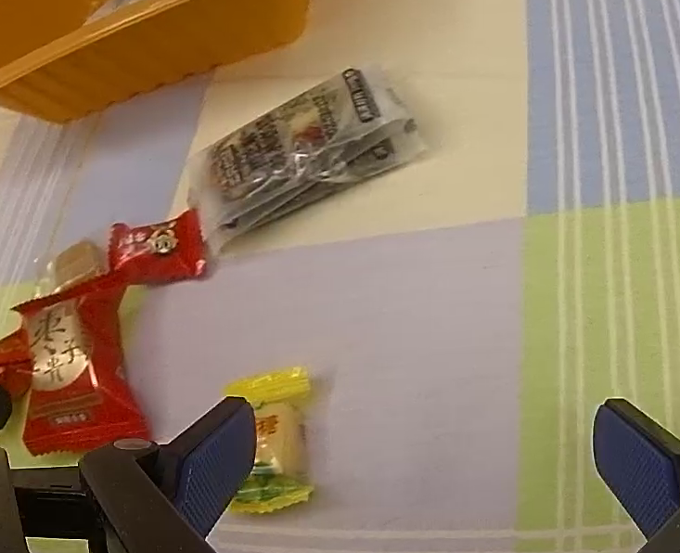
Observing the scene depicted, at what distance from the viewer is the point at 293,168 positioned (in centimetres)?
23.7

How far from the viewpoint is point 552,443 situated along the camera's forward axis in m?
0.179

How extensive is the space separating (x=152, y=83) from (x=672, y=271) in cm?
25.2

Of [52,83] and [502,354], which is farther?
[52,83]

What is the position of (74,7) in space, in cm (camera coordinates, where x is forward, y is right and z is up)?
(38.9, -17.0, 16.3)

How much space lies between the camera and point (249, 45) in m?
0.302

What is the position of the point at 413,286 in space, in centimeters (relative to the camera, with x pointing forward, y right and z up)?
(22.0, 2.3, -0.3)

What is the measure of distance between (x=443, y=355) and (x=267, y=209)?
8.5 cm

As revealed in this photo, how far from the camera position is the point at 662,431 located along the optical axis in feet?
0.347

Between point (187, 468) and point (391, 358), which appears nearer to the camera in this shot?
point (187, 468)

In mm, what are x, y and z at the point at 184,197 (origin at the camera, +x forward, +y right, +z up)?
(285, -66, 33)

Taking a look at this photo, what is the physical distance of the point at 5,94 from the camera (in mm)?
310

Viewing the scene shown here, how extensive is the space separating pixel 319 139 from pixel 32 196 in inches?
7.18

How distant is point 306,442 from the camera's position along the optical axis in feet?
0.689

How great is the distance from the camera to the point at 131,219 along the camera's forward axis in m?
0.292

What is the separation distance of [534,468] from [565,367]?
0.099 feet

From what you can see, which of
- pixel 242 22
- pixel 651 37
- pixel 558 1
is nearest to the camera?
pixel 651 37

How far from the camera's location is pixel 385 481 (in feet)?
0.636

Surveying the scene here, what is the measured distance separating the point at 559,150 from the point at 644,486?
143mm

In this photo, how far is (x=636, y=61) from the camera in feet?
0.735

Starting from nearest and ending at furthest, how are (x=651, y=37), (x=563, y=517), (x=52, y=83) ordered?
(x=563, y=517)
(x=651, y=37)
(x=52, y=83)

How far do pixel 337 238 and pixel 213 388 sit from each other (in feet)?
0.219

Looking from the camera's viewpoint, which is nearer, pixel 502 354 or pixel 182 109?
pixel 502 354
